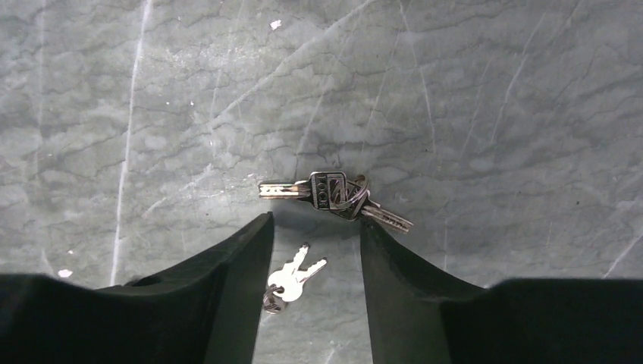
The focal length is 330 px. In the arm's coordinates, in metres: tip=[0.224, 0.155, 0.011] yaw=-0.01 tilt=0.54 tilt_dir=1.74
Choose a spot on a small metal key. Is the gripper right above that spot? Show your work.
Small metal key: at (289, 278)
Spot straight below the gripper: (316, 217)
Gap right in the image ~ -0.014 m
Gap up in the image ~ -0.033 m
Image right, in the arm's axes = (cos(yaw), sin(yaw)) = (cos(-0.01), sin(-0.01)) = (1.000, -0.010)
Image up, in the arm's axes = (-sin(yaw), cos(yaw)) = (0.010, 1.000)
Move = gap right * image right + gap up * image up = -0.014 * (1.000, -0.010) + (-0.033) * (0.010, 1.000) = (-0.014, -0.033) m
New position = tip + move = (0.224, 0.155) + (-0.014, -0.033) = (0.210, 0.122) m
Length of the move = sqrt((-0.014)**2 + (-0.033)**2) = 0.036 m
Lined up (within 0.02 m)? 0.036 >= 0.02, so no
